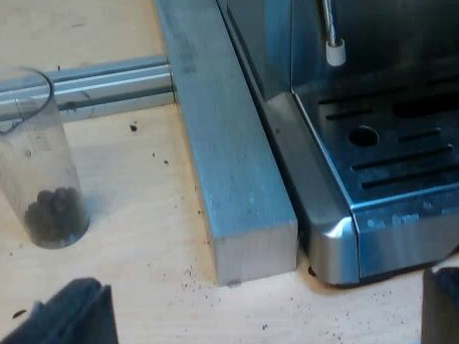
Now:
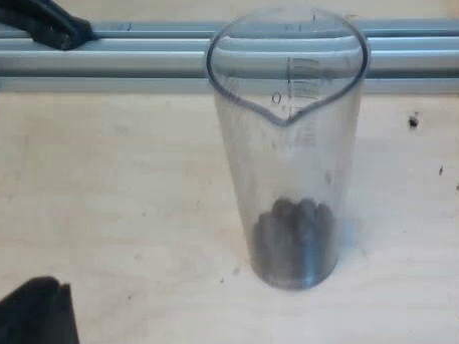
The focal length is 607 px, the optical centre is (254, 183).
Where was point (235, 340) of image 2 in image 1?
[25, 286]
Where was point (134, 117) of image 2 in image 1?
out of view
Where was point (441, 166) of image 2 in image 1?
[153, 152]
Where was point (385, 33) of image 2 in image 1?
[103, 72]
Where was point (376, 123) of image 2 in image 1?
[108, 133]
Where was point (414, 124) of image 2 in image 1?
[134, 130]
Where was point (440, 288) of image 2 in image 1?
[156, 223]
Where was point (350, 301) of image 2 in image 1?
[100, 244]
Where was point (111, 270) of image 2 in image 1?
out of view
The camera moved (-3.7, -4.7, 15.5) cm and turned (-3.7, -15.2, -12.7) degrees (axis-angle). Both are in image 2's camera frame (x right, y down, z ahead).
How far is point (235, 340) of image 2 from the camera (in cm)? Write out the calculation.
Match in image 1: (25, 286)
Lens distortion: small
Without the rotation = (25, 286) rotated by (3.7, 15.2, 12.7) degrees = (184, 209)
Parallax in y = 209 − 340 = -131 px
Pixels from centre = 209 − 183 = 26 px
Depth = (focal length × move down − pixels from centre × move ahead) / parallax = (607 × (-4.7) − 26 × 15.5) / (-131) = (-2852.9 − 403) / (-131) = -3255.9 / (-131) = 24.9 cm
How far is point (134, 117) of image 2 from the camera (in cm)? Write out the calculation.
Match in image 1: out of view, so can't triangulate
Estimated depth ≈ 33.9 cm
